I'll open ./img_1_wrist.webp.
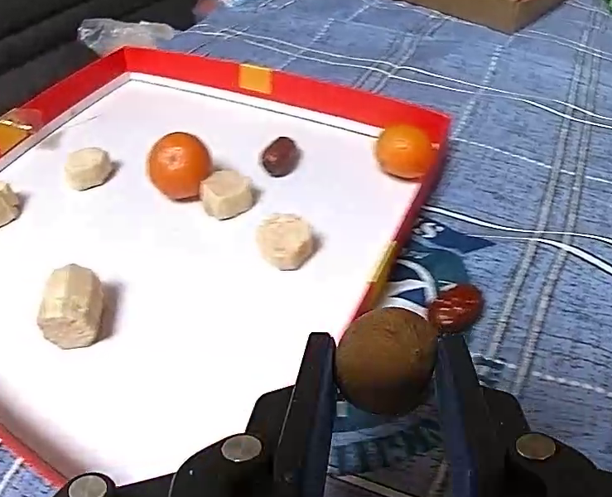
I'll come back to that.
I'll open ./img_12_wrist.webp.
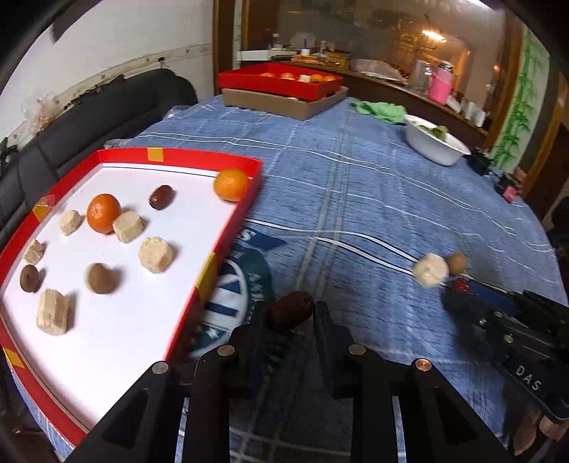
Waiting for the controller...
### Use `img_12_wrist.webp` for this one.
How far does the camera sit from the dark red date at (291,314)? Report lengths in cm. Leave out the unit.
11.6

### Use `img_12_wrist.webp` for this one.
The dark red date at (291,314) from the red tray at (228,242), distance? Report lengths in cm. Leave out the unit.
7.0

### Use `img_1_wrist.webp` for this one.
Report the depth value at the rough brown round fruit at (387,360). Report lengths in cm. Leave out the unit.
11.0

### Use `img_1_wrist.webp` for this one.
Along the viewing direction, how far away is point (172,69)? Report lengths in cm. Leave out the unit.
36.1

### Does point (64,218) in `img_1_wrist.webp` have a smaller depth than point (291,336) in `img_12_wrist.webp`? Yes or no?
No

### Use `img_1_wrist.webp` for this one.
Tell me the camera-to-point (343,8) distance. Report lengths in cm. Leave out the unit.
49.1

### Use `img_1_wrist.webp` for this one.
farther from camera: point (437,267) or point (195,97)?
point (195,97)

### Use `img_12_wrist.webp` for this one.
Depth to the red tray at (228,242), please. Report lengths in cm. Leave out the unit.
15.3

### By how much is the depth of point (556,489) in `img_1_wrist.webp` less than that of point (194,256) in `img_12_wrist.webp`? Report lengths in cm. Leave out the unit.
8.4

